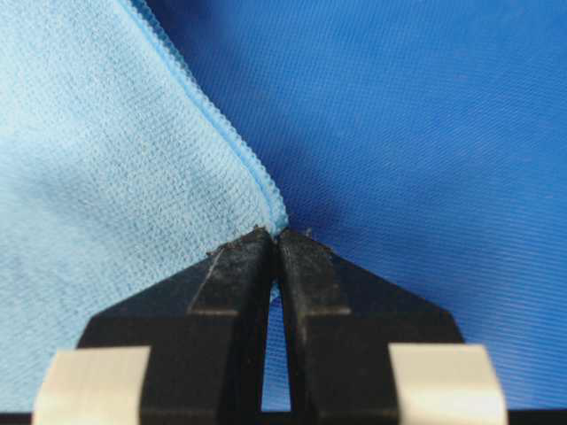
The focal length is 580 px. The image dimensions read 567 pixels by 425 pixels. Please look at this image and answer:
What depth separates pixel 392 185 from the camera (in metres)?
0.17

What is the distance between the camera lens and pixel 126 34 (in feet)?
0.59

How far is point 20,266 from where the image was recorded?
0.17m

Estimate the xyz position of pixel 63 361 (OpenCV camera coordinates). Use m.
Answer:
(-0.027, 0.017, 0.071)

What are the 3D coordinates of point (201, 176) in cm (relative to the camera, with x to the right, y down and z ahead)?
(-2.3, -1.3, 17.3)

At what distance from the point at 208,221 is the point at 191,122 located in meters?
0.03

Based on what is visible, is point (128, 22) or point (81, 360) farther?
point (128, 22)

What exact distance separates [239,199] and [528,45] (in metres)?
0.10

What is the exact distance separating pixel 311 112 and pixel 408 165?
33mm

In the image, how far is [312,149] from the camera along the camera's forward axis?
0.564 feet

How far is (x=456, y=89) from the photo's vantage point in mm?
174

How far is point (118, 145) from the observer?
177 mm

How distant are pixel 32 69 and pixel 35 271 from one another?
0.207ft

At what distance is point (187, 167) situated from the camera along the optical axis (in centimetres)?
17.4

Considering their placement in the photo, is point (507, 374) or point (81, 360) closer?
point (81, 360)

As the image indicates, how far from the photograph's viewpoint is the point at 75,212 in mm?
174

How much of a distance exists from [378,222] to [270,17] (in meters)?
0.07

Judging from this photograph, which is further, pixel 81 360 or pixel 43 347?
pixel 43 347

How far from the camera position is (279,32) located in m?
0.17

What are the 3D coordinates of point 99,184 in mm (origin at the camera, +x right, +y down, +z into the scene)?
(-55, -11, 176)

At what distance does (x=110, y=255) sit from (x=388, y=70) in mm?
101
